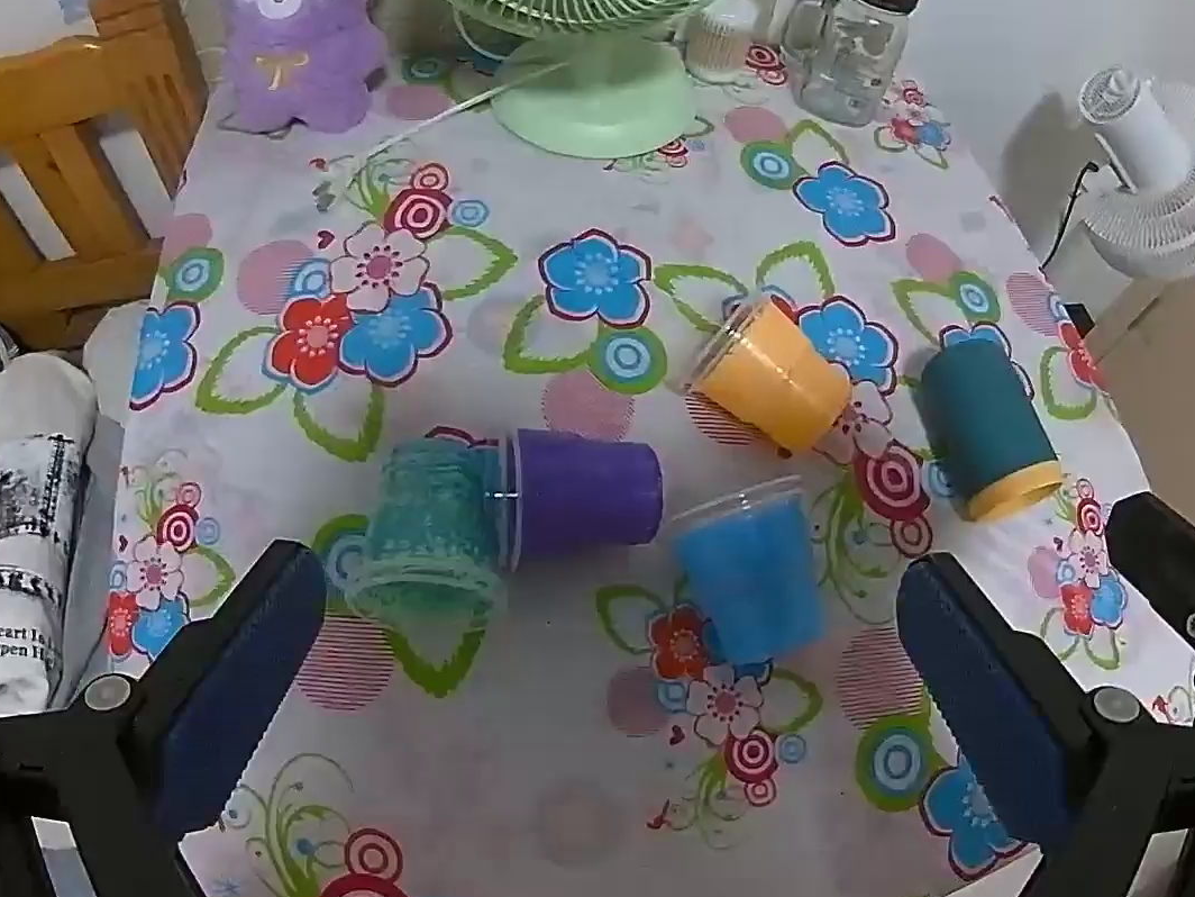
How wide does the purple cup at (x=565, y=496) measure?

roughly 57 millimeters

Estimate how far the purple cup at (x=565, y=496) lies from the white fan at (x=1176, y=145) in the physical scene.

roughly 839 millimeters

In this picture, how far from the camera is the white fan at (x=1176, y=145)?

roughly 605 millimeters

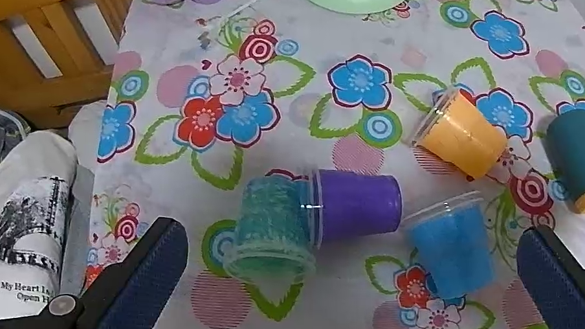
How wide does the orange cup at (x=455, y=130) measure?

roughly 58 millimeters

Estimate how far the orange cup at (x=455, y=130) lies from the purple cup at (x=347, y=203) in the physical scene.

roughly 126 millimeters

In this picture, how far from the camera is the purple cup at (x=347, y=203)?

roughly 320 millimeters

